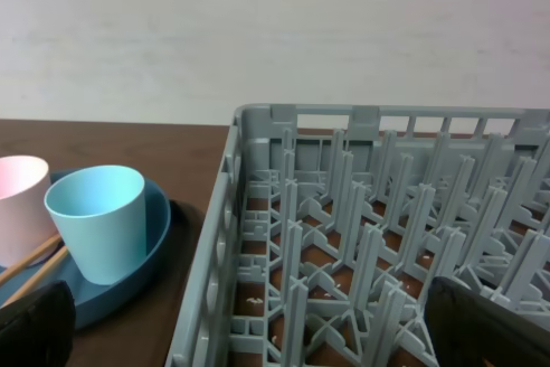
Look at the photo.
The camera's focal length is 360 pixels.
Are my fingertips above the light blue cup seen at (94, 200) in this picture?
No.
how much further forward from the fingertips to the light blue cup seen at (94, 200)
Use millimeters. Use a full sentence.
Looking down the gripper's axis, the fingertips are behind the light blue cup seen at (94, 200) by 206 millimeters.
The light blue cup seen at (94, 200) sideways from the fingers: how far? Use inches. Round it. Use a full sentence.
Measured sideways from the fingers, the position of the light blue cup seen at (94, 200) is 5 inches left.
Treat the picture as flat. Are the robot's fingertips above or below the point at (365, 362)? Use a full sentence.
In the picture, the robot's fingertips are above the point at (365, 362).
